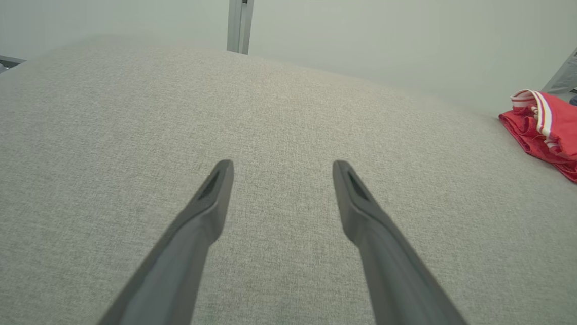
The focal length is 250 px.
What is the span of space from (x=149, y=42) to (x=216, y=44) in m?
0.356

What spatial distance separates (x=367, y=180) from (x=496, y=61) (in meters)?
0.741

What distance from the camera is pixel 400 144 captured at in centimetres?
29.2

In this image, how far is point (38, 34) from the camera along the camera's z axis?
0.690 m

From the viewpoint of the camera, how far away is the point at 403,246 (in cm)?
7.0

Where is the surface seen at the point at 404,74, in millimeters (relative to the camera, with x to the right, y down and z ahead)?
(344, -262, 750)

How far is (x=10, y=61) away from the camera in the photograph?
74.4 cm

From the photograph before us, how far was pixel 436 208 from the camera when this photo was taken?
0.236 meters

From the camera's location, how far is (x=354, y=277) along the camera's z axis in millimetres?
185

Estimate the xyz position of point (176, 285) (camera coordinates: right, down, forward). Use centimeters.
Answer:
(-2.7, 3.0, 6.0)

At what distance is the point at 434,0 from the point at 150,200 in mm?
780

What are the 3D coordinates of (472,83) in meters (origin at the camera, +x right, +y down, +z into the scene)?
(0.542, -0.235, 0.745)

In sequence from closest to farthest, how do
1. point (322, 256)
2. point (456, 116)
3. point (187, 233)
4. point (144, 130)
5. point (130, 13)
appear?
point (187, 233)
point (322, 256)
point (144, 130)
point (456, 116)
point (130, 13)

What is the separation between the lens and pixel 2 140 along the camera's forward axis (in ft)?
0.626

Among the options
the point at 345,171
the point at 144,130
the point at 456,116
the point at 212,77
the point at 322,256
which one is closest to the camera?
the point at 345,171

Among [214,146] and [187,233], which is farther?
[214,146]

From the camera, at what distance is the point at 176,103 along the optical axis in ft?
0.866

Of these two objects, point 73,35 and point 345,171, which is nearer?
point 345,171

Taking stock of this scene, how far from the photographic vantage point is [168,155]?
21.3cm

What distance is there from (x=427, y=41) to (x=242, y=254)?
76.8 centimetres

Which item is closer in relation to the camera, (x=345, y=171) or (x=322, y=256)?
(x=345, y=171)

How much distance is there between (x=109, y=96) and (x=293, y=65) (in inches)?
11.18

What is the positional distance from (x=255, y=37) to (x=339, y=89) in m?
0.448
